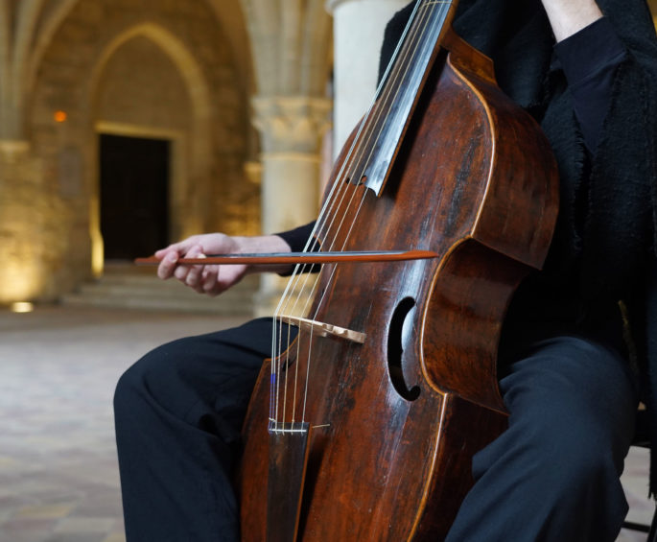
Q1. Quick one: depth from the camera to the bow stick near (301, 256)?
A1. around 168.2 centimeters

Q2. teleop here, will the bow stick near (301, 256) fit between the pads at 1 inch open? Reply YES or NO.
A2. YES

